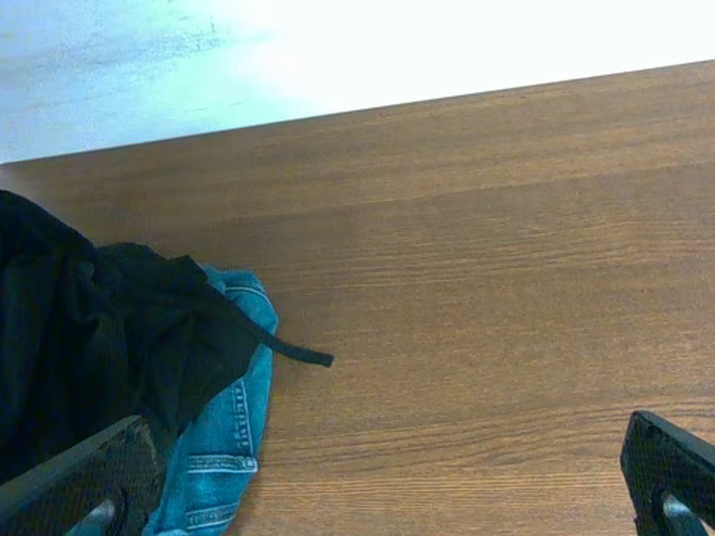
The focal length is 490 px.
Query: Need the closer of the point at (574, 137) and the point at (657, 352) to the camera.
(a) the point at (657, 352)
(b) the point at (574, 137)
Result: a
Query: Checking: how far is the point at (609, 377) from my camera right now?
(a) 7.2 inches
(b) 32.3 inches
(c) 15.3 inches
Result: c
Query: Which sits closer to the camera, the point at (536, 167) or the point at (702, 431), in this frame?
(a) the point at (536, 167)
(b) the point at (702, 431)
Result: b
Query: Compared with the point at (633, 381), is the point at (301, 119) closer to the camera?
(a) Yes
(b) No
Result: b
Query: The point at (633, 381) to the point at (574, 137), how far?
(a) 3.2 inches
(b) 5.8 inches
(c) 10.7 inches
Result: c
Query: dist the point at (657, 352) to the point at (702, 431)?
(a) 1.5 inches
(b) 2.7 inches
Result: b
